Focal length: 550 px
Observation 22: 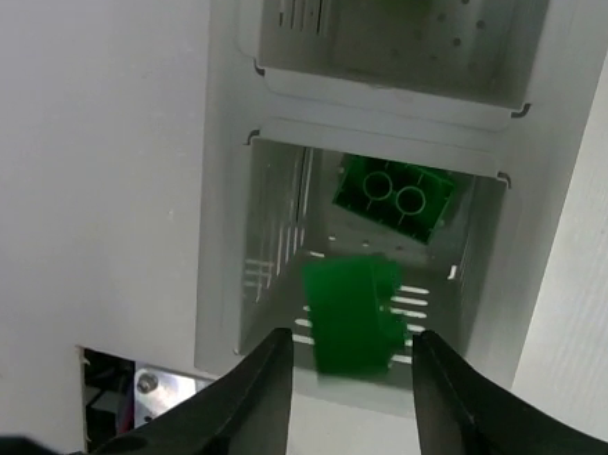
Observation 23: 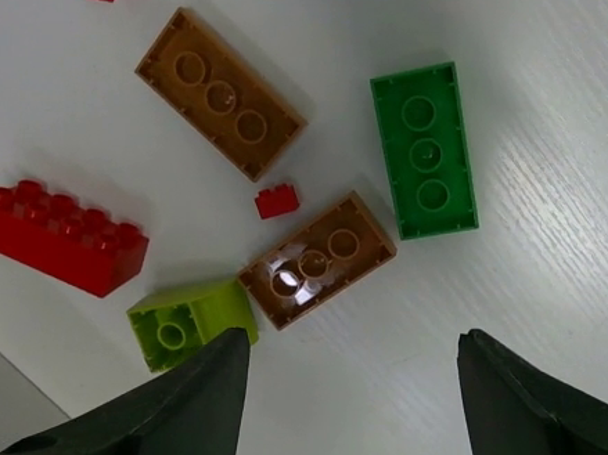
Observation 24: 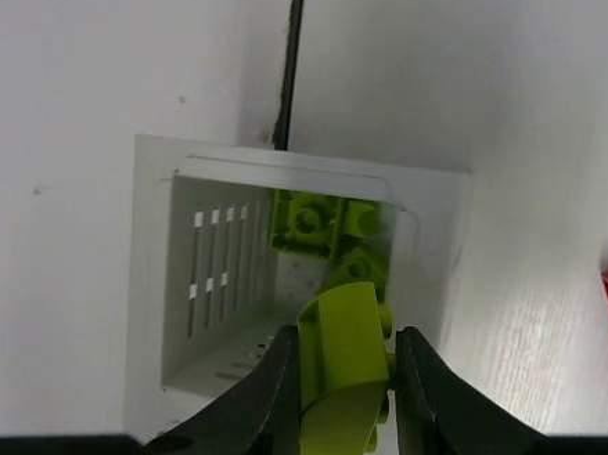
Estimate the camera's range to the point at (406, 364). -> 11.3 centimeters.
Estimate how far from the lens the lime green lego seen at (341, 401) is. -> 12.6 centimeters.
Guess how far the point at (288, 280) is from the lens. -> 28.6 centimeters.
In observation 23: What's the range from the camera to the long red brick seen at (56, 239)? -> 23.3 centimeters.
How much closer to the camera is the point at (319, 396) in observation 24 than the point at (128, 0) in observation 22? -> 16.6 centimeters.
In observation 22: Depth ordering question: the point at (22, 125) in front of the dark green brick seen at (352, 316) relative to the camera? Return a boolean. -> False
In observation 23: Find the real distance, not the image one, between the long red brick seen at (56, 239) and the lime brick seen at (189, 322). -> 6.3 centimeters.
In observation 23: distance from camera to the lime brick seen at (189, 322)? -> 24.5 centimeters.
